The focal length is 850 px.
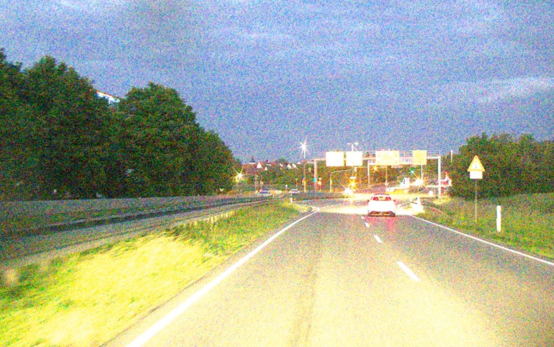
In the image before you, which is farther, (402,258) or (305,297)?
(402,258)

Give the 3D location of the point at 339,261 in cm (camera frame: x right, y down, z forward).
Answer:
(142, 188, 1903)

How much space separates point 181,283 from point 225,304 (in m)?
2.36

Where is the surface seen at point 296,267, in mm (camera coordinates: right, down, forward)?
(395, 1836, 17414)

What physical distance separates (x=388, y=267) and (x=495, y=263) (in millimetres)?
2923

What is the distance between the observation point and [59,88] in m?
80.8

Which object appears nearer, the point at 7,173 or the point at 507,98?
the point at 507,98

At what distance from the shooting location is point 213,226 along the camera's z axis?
1199 inches

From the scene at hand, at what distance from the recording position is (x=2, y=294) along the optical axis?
9.17 meters

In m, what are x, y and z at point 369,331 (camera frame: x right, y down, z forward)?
(1.03, 1.68, 9.40)

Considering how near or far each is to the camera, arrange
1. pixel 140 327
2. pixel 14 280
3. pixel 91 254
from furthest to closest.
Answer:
pixel 91 254 → pixel 14 280 → pixel 140 327

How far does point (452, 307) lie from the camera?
455 inches

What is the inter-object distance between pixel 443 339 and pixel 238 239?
16855mm

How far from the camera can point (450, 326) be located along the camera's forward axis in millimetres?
9788

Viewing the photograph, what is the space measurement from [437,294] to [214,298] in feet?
11.4

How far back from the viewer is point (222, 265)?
18012 mm

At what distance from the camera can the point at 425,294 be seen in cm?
1292

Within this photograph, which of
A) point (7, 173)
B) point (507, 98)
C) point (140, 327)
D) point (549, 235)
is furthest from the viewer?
point (7, 173)

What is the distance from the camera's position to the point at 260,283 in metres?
14.5

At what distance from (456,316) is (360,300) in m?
1.89

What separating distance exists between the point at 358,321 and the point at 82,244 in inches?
176

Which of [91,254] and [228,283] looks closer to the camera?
[91,254]

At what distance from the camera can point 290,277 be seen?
1553 centimetres
